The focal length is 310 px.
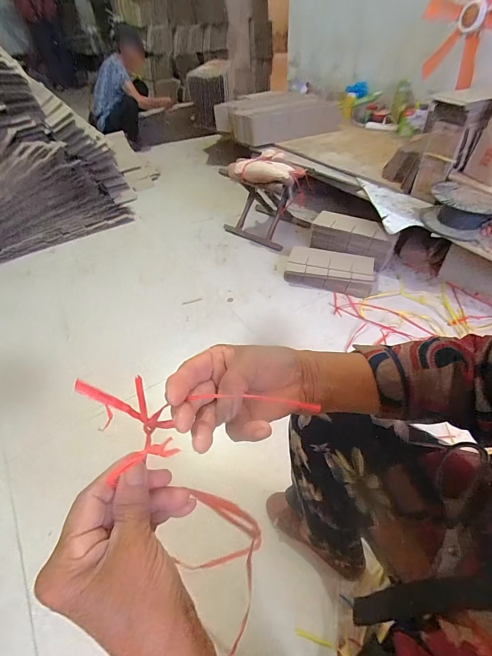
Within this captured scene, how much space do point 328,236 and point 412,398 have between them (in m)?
1.19

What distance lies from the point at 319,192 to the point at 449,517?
1.50m

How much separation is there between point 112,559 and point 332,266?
1206 millimetres

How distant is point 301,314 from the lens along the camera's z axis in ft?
3.85

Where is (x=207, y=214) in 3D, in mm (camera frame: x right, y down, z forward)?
(-205, -609, 1731)

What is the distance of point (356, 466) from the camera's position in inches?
14.61

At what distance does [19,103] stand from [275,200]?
1.13m

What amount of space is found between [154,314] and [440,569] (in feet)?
3.52

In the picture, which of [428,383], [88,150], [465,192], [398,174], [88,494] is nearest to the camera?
[88,494]

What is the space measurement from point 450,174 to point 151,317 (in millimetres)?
1211

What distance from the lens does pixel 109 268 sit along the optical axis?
144.8 centimetres

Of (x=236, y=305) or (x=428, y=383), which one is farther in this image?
(x=236, y=305)

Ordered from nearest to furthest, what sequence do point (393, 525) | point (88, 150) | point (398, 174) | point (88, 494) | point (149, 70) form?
point (88, 494)
point (393, 525)
point (398, 174)
point (88, 150)
point (149, 70)

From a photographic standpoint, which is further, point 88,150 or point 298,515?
point 88,150

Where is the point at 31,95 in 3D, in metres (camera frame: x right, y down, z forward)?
(-0.904, -0.985, 1.414)

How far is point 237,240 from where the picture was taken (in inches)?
59.80

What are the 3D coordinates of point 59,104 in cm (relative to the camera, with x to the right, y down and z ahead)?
(-82.0, -98.8, 146.9)

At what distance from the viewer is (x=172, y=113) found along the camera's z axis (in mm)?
2370

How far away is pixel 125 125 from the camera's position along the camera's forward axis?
2334mm

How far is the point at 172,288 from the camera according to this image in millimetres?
1288

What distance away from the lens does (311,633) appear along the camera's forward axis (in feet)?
1.86

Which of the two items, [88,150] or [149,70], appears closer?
[88,150]

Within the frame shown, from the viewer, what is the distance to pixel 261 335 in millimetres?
1127
